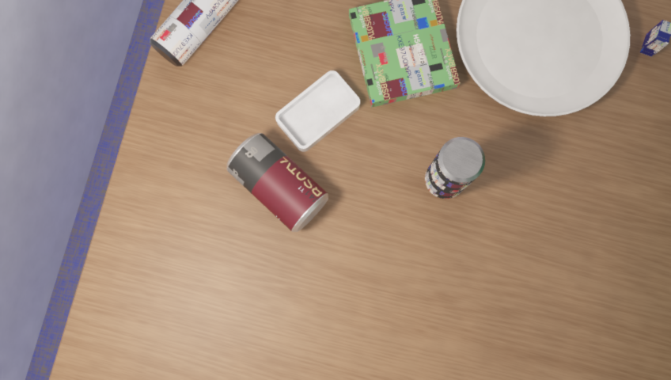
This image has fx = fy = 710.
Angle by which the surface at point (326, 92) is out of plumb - 90°
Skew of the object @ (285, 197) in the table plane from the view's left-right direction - 43°
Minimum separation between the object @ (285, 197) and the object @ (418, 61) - 128 mm
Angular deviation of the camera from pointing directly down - 9°
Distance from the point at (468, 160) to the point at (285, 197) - 224 mm
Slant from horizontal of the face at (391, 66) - 0°
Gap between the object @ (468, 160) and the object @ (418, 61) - 90 mm
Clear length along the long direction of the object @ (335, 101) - 95 mm
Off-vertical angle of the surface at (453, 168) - 90°
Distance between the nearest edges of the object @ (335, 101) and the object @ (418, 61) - 15 mm
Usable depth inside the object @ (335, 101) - 15 mm
